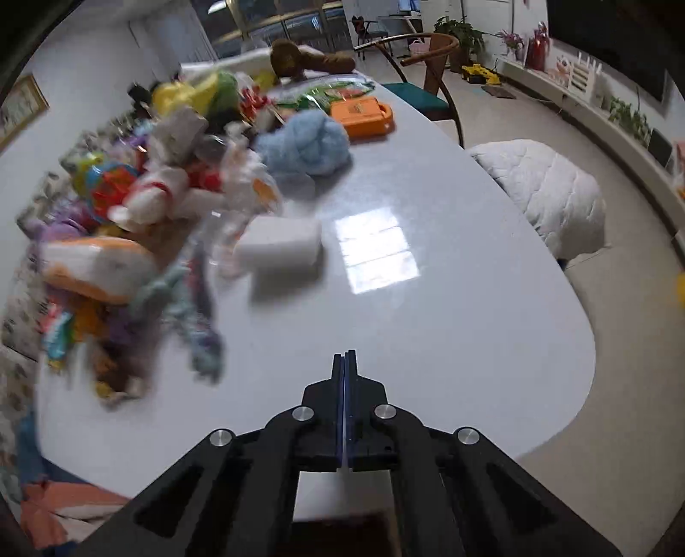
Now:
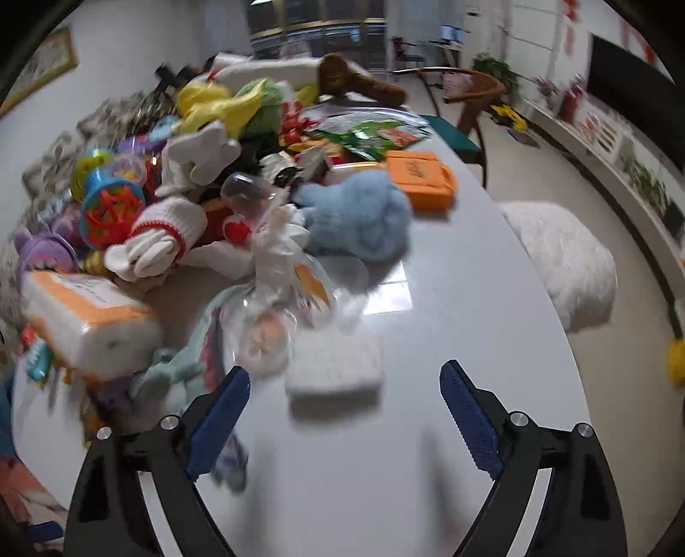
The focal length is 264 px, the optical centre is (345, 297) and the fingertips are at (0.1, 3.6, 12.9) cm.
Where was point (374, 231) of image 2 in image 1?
[311, 149]
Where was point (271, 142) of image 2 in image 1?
[233, 116]
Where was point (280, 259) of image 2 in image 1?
[243, 186]
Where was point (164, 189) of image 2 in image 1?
[151, 163]
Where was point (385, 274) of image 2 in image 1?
[330, 186]
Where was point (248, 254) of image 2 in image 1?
[222, 195]
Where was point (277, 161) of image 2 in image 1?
[238, 126]
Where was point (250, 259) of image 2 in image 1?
[224, 198]
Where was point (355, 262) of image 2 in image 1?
[302, 177]
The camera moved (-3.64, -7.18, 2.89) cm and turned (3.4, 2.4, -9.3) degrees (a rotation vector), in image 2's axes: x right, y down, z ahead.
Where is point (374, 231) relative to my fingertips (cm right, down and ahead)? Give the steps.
In image 1: (311, 149)
Lens distortion: too large to triangulate
Depth by eye ≈ 17.6 cm
Right of the camera = (x − centre x) × depth ÷ focal length = (374 − 345) × 17.6 ÷ 264 = 1.9 cm
Down from the camera = (y − centre y) × depth ÷ focal length = (231 − 297) × 17.6 ÷ 264 = -4.4 cm
From the fingertips = (right, down, depth) − fingertips = (1.9, -4.4, 17.6) − (0.1, 3.6, 12.9) = (1.8, -8.0, 4.7) cm
Between the fingers? no
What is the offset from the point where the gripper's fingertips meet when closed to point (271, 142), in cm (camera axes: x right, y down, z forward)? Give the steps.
In image 1: (233, 116)
Lens distortion: too large to triangulate
Depth by eye ≈ 21.9 cm
Right of the camera ≈ -7.2 cm
Down from the camera ≈ -15.1 cm
From the fingertips = (right, down, depth) − fingertips = (-7.2, -15.1, 21.9) − (0.1, 3.6, 12.9) = (-7.3, -18.7, 9.0) cm
Between the fingers? no
